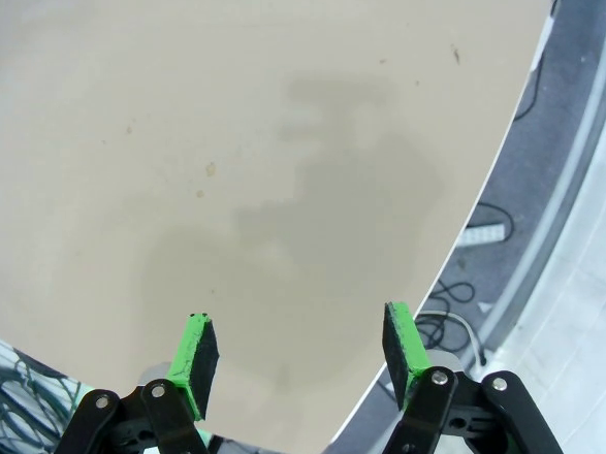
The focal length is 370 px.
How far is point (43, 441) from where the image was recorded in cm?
54.7

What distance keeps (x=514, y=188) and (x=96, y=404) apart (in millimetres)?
1415

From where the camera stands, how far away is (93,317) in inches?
12.94

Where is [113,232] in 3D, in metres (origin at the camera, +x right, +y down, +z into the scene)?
(-0.169, 0.004, 0.304)

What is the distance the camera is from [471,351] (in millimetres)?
1390

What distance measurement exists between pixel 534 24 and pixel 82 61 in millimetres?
401

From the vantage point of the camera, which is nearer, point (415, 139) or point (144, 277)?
point (415, 139)

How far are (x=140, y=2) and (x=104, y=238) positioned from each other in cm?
20.9

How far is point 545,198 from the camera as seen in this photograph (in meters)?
1.228

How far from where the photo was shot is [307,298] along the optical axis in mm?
330

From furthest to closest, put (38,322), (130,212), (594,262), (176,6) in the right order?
(594,262)
(38,322)
(130,212)
(176,6)

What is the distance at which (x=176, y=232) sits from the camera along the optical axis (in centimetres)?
30.7

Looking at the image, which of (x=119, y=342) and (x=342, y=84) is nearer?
(x=342, y=84)

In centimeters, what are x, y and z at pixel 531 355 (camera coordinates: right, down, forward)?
(85.9, 47.3, 116.4)

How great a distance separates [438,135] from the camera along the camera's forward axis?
29.1cm

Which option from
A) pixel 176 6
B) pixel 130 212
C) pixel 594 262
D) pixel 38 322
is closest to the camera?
pixel 176 6

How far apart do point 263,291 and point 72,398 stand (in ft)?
1.583

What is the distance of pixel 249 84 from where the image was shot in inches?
10.77

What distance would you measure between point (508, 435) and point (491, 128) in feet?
0.914

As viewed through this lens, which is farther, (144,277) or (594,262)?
(594,262)

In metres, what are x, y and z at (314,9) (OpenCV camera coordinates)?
(0.010, -0.169, 0.258)

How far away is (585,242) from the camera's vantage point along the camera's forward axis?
1.083 m

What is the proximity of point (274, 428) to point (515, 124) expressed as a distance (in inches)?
49.21
